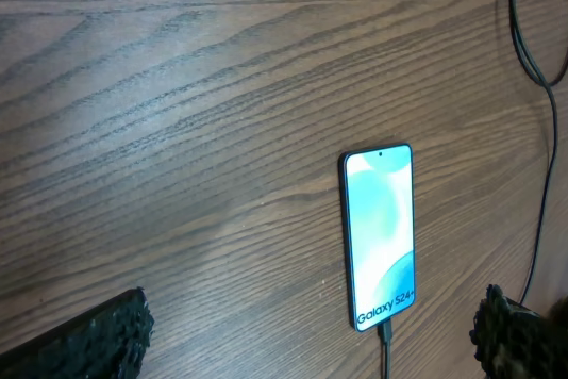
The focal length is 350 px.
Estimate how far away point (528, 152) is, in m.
0.44
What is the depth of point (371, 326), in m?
0.31
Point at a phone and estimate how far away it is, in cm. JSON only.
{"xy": [377, 169], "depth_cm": 28.3}
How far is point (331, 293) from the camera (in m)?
0.28
